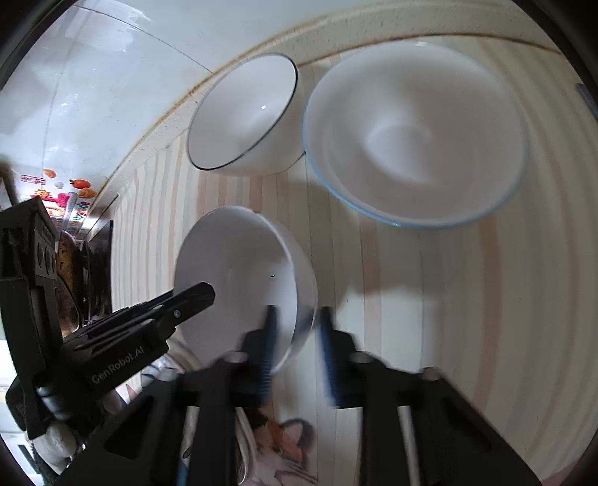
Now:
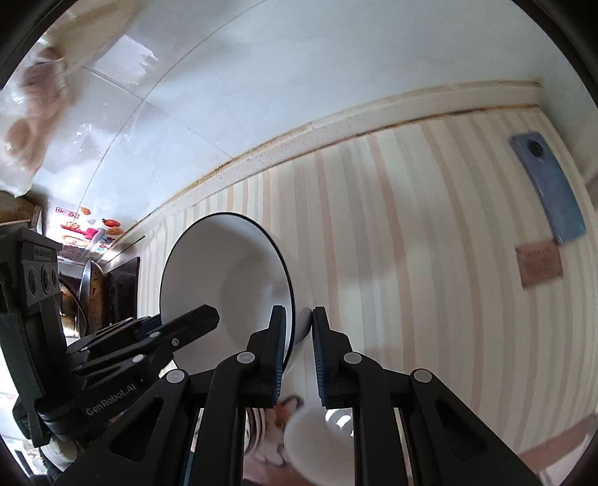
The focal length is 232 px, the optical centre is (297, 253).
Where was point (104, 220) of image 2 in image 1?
[71, 181]
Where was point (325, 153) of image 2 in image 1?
[346, 60]
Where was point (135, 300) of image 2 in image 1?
[109, 269]
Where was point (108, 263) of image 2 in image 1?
[90, 231]
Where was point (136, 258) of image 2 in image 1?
[110, 222]
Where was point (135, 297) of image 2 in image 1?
[109, 266]
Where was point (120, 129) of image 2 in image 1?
[67, 57]
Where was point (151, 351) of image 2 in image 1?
on the gripper
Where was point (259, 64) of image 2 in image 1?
out of view
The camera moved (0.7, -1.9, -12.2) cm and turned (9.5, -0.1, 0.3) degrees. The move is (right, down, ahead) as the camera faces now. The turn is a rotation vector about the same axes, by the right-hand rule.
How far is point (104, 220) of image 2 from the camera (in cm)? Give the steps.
Match in image 1: (71, 181)
Lens distortion: too large to triangulate
Depth by eye ≈ 46.3 cm
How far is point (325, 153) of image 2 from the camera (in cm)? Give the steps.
Match in image 1: (346, 60)
Lens distortion: too large to triangulate
Depth by eye ≈ 32.1 cm
